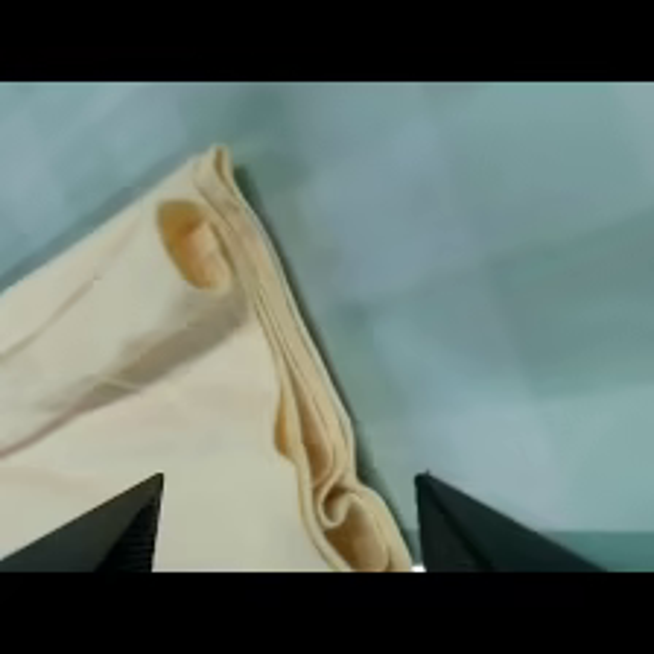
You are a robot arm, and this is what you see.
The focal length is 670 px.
> Need depth of point (232,325) from the camera. Roughly is fine.
Around 9 in
> How far do you reckon point (424,334) is from point (605,526)? Roughly is fine.
Around 3 in
> Assess if point (500,524) is at a larger distance from the camera than point (424,334). (yes/no)
No
